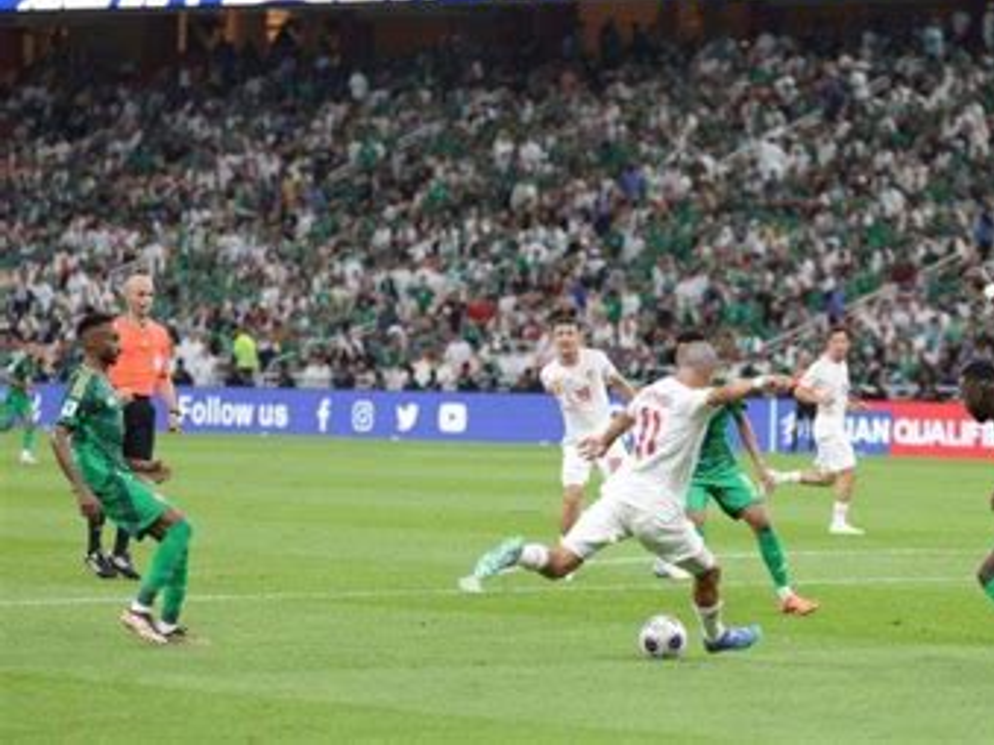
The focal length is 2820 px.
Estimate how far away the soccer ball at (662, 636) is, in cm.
1823.4
